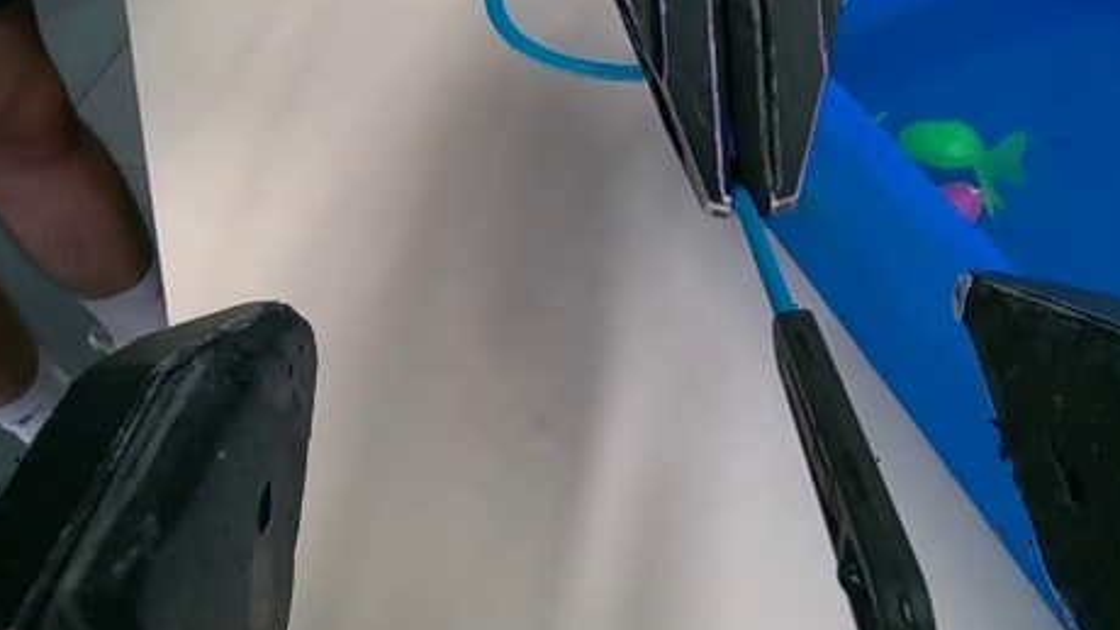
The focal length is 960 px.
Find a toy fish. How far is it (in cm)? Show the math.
Position in the image: (945, 144)
Edge pixels: (933, 119), (1022, 183)
Size in the image = √((1022 − 933)² + (183 − 119)²) = 110 px
Physical size ≈ 3.3 cm
Depth = focal length × physical size ÷ size in the image = 960 × 3.3 ÷ 110 = 28.8 cm
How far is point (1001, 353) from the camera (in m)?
0.09
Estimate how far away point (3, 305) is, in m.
0.86
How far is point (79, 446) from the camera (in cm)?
6.2
